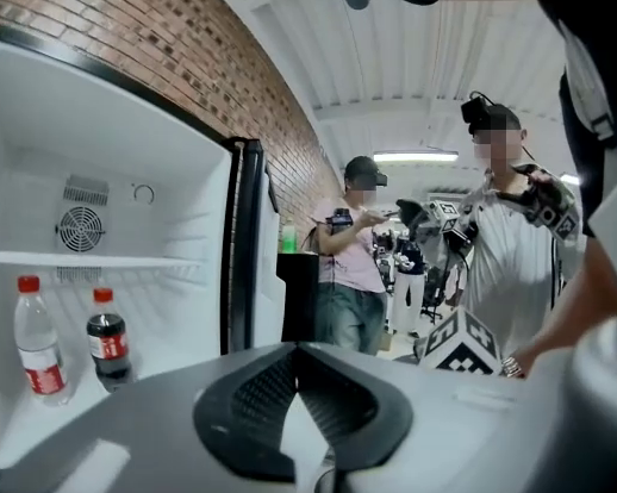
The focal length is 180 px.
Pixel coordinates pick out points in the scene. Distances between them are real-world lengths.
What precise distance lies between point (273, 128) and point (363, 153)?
226.6cm

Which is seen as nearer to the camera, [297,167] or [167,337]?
[167,337]

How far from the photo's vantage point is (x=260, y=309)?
30.6 cm

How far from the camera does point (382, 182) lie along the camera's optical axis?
3.076ft

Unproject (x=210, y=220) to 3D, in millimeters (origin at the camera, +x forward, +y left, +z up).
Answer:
(276, 165, 45)

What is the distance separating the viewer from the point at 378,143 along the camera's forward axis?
2.56 meters

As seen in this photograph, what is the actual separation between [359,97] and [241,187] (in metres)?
2.37

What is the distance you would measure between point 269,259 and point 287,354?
511mm

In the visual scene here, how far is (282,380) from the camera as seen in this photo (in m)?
0.09

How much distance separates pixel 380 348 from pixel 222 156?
236.2cm

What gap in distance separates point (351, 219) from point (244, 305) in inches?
32.53

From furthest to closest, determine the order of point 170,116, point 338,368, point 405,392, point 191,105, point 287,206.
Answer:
point 287,206, point 191,105, point 170,116, point 338,368, point 405,392

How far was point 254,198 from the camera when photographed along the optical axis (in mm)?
288

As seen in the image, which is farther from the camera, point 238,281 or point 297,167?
point 297,167

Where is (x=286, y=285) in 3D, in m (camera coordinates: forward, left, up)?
(0.776, 0.096, -0.172)

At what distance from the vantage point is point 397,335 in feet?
7.61

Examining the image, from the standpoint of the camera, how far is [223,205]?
279mm

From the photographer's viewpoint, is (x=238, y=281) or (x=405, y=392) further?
(x=238, y=281)

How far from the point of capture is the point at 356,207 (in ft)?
3.54

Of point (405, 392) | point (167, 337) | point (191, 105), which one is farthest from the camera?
point (191, 105)

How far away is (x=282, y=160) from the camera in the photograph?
1244 millimetres

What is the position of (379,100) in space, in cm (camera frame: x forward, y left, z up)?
(177.1, -86.8, 173.4)

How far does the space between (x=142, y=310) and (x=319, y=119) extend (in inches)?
98.77
